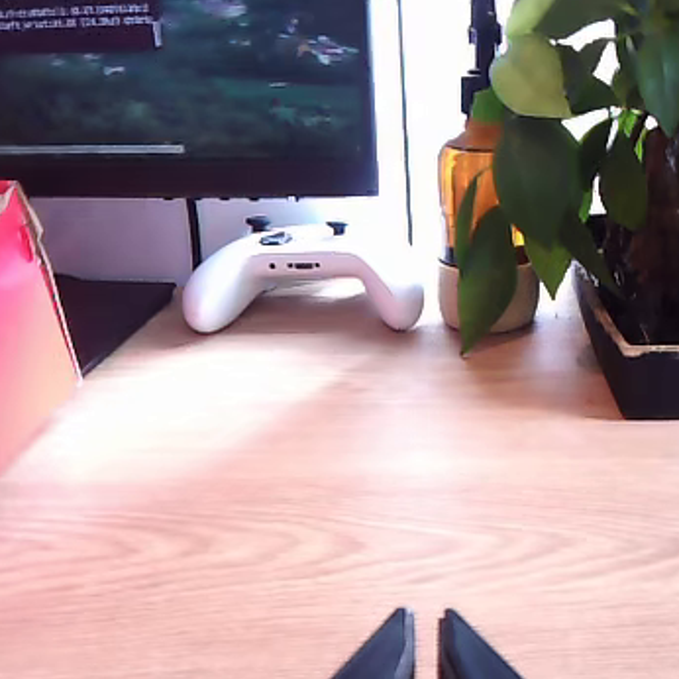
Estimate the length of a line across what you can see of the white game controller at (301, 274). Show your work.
Real span ≈ 14.6 cm
Edges: (190, 276), (412, 273)
Apparent span = √((412 − 190)² + (276 − 273)²) = 222 px
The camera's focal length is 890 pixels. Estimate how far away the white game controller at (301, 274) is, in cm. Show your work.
Depth = focal length × real span ÷ apparent span = 890 × 14.6 ÷ 222 = 58.5 cm
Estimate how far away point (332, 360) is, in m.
0.534
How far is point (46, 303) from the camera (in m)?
0.464
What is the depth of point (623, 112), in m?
0.420
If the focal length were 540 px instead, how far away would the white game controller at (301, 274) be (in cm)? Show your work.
Depth = focal length × real span ÷ apparent span = 540 × 14.6 ÷ 222 = 35.5 cm
